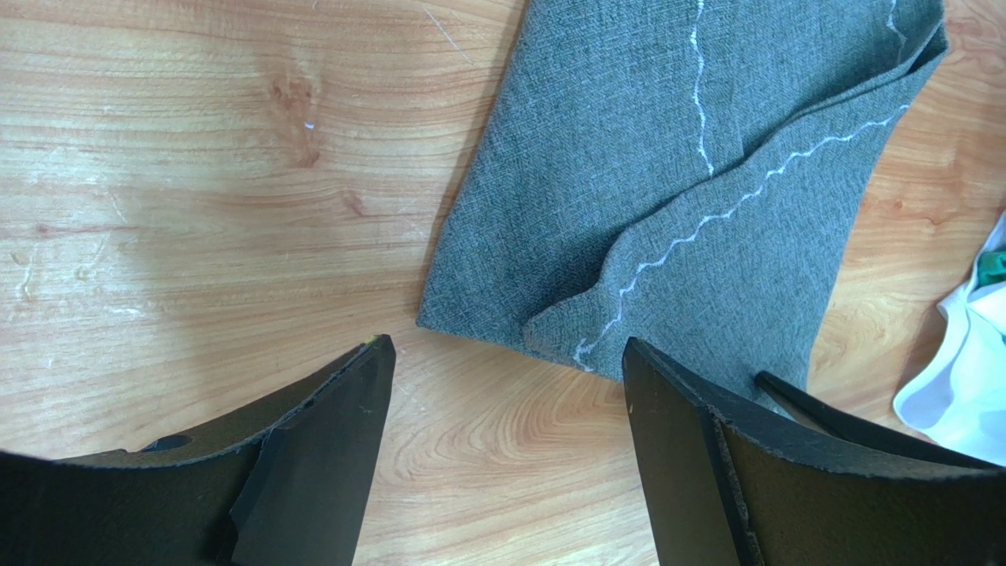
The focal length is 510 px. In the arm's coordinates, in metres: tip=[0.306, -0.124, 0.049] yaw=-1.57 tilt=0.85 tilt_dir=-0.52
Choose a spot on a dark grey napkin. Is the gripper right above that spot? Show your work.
Dark grey napkin: pixel (693, 120)
Spot straight below the gripper: (454, 323)
Gap right in the image ≈ 0.112 m
Gap up in the image ≈ 0.080 m
Image right, in the arm's axes = (cos(yaw), sin(yaw)) = (cos(-1.57), sin(-1.57)) = (0.001, -1.000)
Image up, in the arm's axes = (-sin(yaw), cos(yaw)) = (1.000, 0.001)
Move = gap right × image right + gap up × image up = 0.112 × (0.001, -1.000) + 0.080 × (1.000, 0.001) = (0.080, -0.112) m
New position = tip + move = (0.306, -0.124) + (0.080, -0.112) = (0.386, -0.236) m
Length of the move = √(0.080² + (-0.112)²) = 0.138 m
Lined up (within 0.02 m)? 0.138 ≥ 0.02, so no
